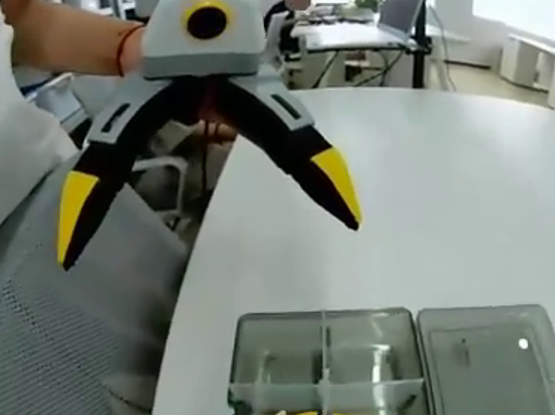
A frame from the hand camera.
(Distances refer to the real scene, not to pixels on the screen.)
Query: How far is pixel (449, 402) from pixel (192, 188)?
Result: About 96.4cm.
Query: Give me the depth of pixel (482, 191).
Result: About 34.1cm.
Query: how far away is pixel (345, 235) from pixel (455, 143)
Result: About 28.6cm.
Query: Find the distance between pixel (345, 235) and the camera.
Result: About 30.8cm.
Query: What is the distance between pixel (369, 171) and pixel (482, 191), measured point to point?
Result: About 14.8cm.
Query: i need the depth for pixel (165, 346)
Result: About 26.2cm.
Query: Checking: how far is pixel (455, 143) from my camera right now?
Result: About 44.4cm.
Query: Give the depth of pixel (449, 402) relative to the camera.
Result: About 14.2cm.
